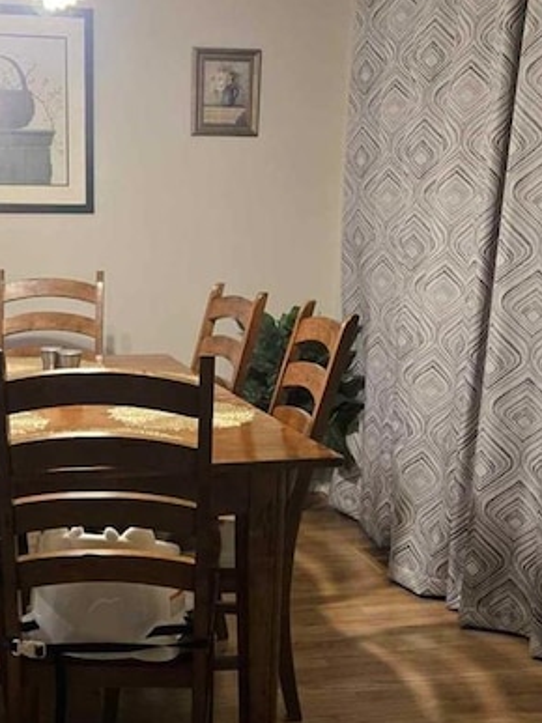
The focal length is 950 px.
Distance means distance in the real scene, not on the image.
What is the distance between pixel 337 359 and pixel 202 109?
219cm

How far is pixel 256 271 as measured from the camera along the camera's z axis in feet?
14.4

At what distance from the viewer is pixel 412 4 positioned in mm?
3715

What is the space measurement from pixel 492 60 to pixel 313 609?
1.88m

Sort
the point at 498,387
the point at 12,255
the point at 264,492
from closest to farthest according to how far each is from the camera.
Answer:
the point at 264,492
the point at 498,387
the point at 12,255

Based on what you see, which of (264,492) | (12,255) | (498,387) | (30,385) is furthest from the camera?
(12,255)

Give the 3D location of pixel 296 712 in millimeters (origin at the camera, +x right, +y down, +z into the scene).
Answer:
(68, 949, 2511)

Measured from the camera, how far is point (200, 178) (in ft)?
13.9

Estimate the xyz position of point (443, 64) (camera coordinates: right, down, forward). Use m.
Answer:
(0.58, -1.02, 3.51)

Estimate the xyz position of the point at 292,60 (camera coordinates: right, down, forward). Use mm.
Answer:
(77, -1295, 4317)

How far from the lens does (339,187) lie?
14.7 ft

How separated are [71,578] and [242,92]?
294 cm

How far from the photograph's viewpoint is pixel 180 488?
2.12 metres

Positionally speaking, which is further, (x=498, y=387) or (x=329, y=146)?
(x=329, y=146)

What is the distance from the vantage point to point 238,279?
437 centimetres

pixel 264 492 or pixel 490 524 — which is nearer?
pixel 264 492

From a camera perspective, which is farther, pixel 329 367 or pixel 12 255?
pixel 12 255

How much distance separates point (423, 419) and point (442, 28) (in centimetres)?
136

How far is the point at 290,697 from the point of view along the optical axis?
8.24 feet

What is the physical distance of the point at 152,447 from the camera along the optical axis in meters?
1.77

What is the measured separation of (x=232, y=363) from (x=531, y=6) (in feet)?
4.52

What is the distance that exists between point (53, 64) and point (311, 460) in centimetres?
252

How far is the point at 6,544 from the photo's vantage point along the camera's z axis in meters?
1.76
